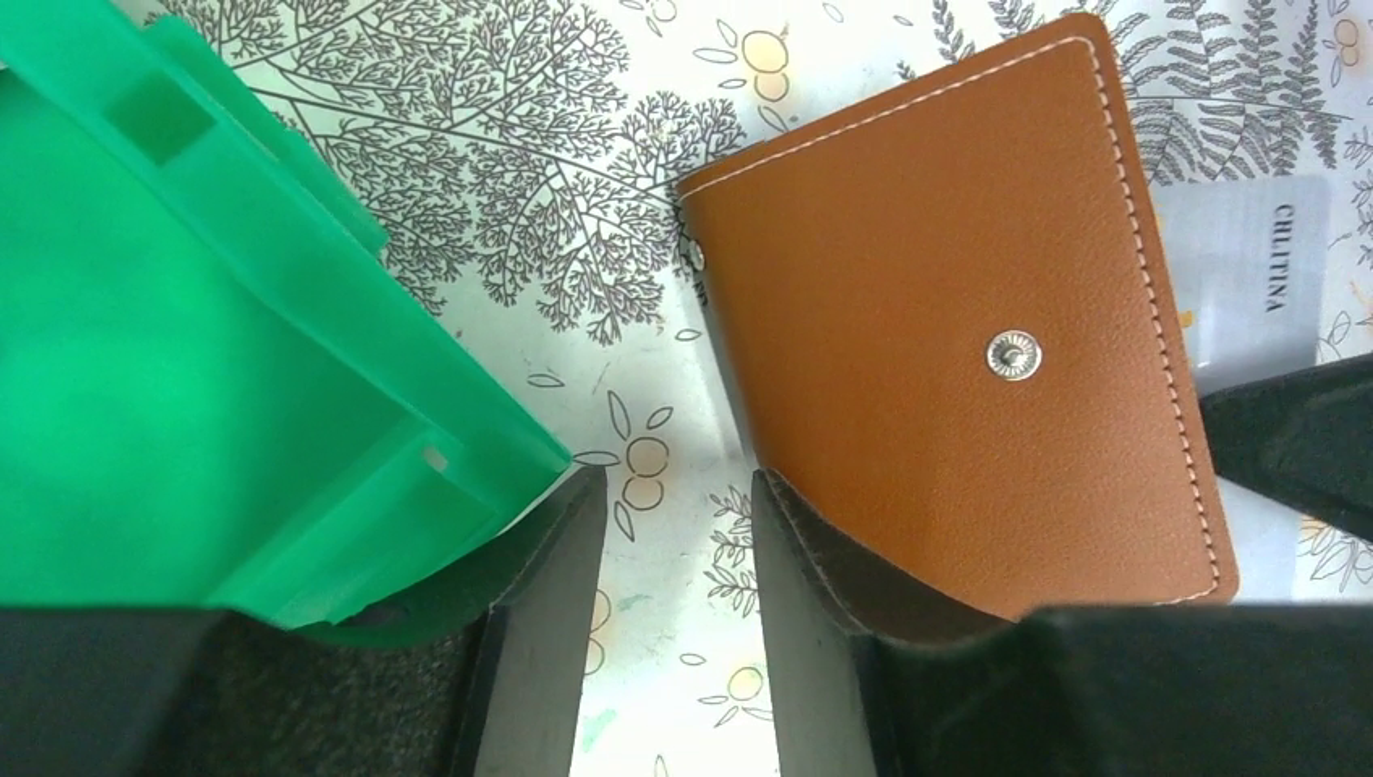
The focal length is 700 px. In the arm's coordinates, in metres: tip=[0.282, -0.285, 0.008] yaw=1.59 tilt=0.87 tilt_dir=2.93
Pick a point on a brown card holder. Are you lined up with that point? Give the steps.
Brown card holder: pixel (931, 225)
Spot straight below the gripper: (671, 478)
Gap right in the picture ≈ 0.042 m
Gap up in the picture ≈ 0.051 m
Picture right, in the arm's axes = (cos(yaw), sin(yaw)) = (cos(1.59), sin(1.59)) = (-0.019, 1.000)
Picture up, in the arm's axes = (-sin(yaw), cos(yaw)) = (-1.000, -0.019)
Move = gap right · picture right + gap up · picture up = 0.042 · (-0.019, 1.000) + 0.051 · (-1.000, -0.019) = (-0.052, 0.041) m
New position = tip + move = (0.282, -0.285) + (-0.052, 0.041) = (0.230, -0.244) m
Length of the move = √((-0.052)² + 0.041²) = 0.066 m
Lined up (within 0.02 m)? 0.066 ≥ 0.02, so no
